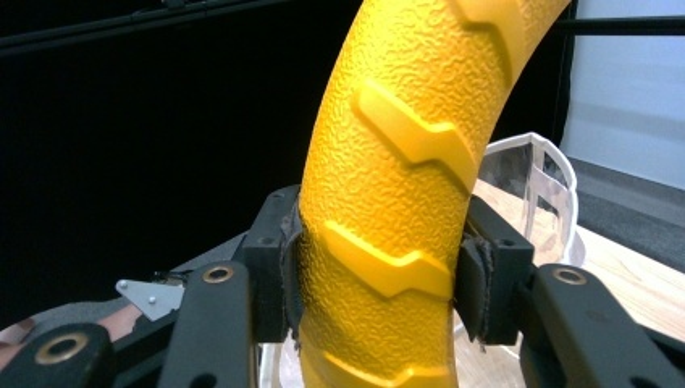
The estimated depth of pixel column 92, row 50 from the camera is 928 mm.
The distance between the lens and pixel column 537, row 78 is 1257 mm.
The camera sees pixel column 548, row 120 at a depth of 1340 mm.
